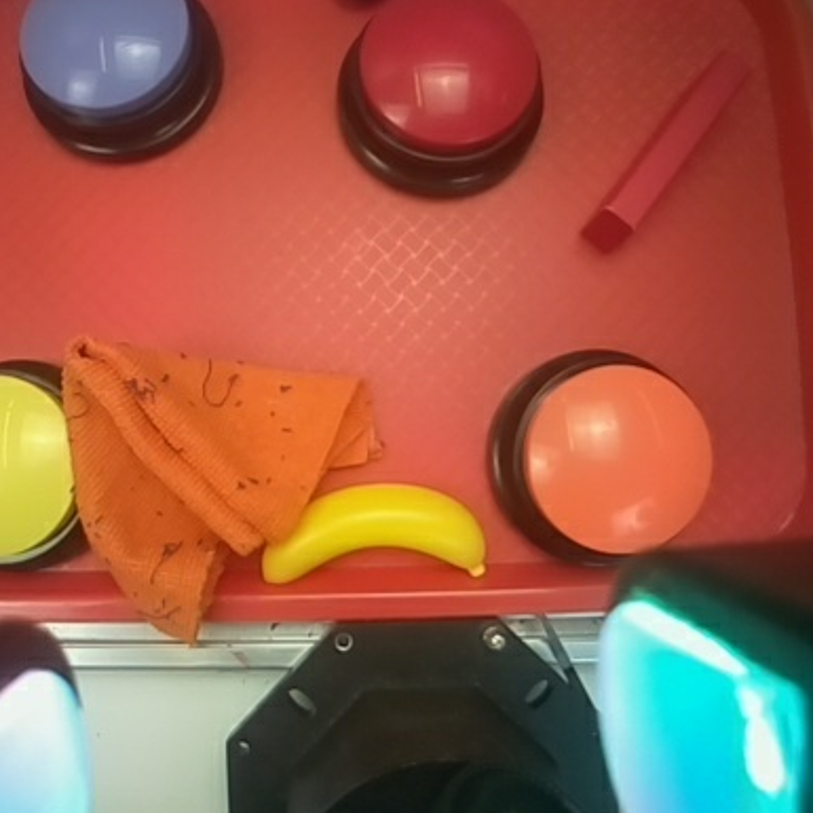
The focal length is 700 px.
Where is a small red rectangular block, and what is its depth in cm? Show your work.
Pixel: (668, 148)
Edges: (595, 248), (738, 57)
Apparent span = sqrt((738 - 595)**2 + (248 - 57)**2) = 239 px
True span ~ 10.0 cm
Distance = focal length * true span / apparent span = 700 * 10.0 / 239 = 29.3 cm
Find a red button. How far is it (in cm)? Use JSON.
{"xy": [444, 74], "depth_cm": 27.0}
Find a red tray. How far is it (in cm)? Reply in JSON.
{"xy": [341, 256], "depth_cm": 30.0}
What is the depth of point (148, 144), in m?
0.298
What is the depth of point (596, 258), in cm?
30.0
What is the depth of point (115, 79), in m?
0.278
